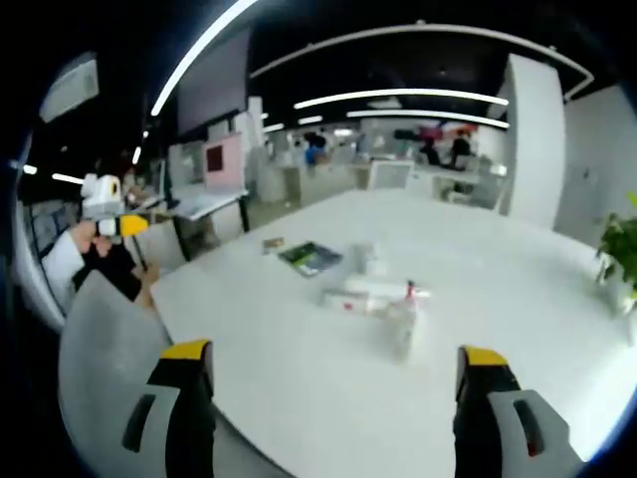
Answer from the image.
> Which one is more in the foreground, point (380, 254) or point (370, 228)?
Between point (380, 254) and point (370, 228), the lens is nearest to point (380, 254).
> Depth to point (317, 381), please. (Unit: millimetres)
The estimated depth of point (317, 381) from the camera is 244mm.
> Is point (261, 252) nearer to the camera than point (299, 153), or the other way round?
Of point (299, 153) and point (261, 252), the lower depth value goes to point (261, 252).
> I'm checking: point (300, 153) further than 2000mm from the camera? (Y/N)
Y.
